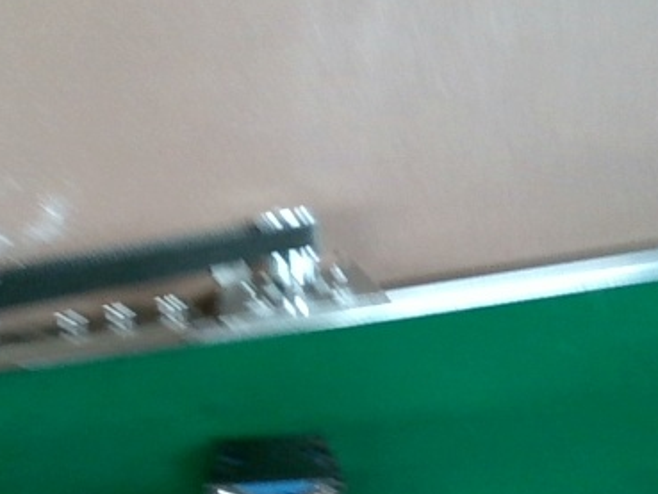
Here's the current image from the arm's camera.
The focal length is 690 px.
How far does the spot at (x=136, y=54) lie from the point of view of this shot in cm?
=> Approximately 23.9 cm
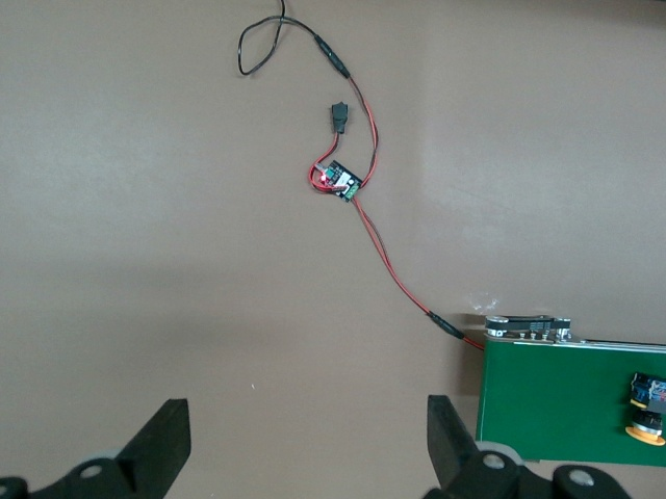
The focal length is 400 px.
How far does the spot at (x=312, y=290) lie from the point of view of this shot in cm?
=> Approximately 55.4 cm
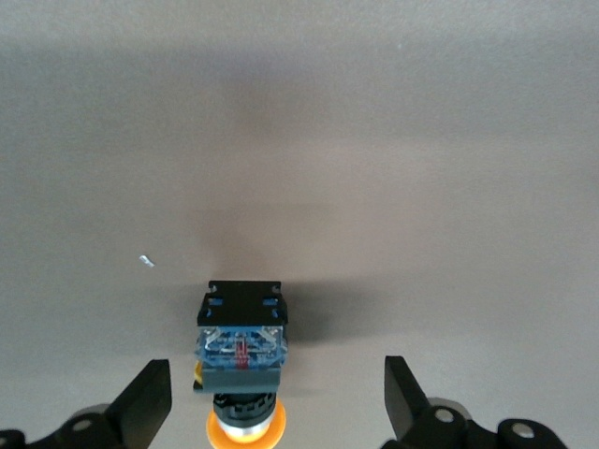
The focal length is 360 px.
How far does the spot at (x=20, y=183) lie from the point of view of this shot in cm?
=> Approximately 13.2 cm
